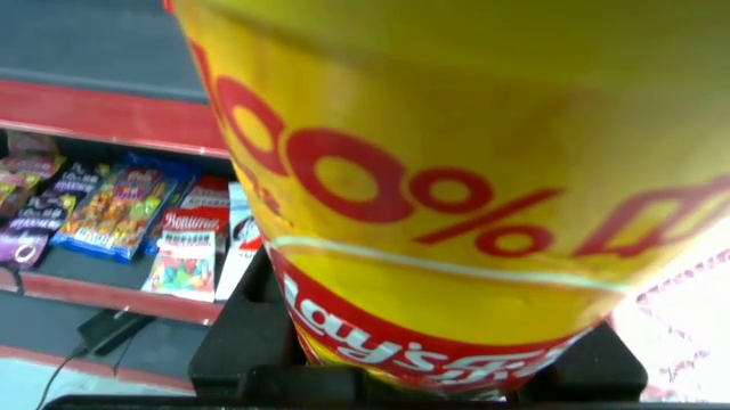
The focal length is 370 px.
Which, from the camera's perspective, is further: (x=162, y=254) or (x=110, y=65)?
(x=162, y=254)

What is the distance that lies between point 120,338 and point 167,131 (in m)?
0.921

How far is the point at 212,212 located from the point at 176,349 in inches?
19.91

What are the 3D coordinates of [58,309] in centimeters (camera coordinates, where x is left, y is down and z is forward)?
(82.1, 28.1, 101.1)

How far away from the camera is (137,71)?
0.328 metres

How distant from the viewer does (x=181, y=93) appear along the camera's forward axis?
0.303 m

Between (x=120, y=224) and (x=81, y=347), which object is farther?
(x=81, y=347)

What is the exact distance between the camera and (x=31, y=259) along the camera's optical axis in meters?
0.676

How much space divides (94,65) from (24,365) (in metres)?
1.073

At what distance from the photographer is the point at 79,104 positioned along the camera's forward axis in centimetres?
31.1

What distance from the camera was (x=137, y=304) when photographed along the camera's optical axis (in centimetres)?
66.6

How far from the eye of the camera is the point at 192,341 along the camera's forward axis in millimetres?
991

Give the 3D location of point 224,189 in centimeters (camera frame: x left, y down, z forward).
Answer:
(28.6, -3.3, 77.6)

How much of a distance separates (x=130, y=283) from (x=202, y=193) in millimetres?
215

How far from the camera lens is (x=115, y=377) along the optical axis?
97.0 cm

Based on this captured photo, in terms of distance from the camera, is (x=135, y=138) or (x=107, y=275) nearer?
(x=135, y=138)

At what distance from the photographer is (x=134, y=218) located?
0.712 metres

